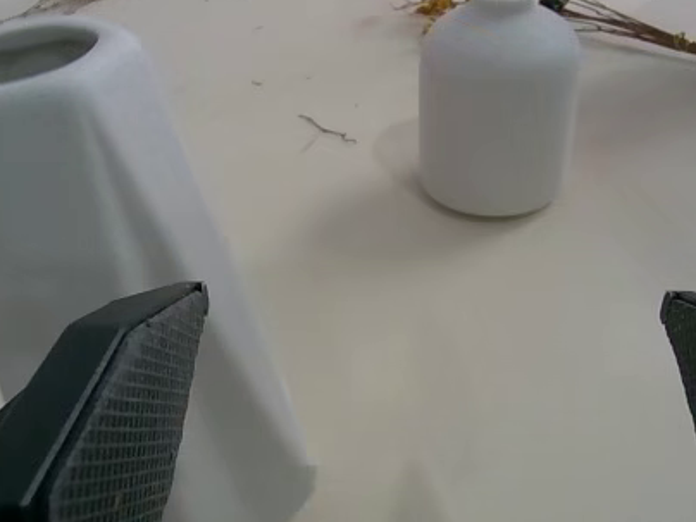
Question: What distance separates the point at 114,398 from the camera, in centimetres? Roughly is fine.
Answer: ~7 centimetres

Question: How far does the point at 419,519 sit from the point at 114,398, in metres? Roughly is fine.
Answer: ~0.13 metres

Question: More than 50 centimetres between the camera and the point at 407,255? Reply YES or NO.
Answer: NO

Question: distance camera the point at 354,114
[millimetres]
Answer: ~373 millimetres

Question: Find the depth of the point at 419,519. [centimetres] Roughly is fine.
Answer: ~18 centimetres

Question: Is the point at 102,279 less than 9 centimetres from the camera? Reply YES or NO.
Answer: NO

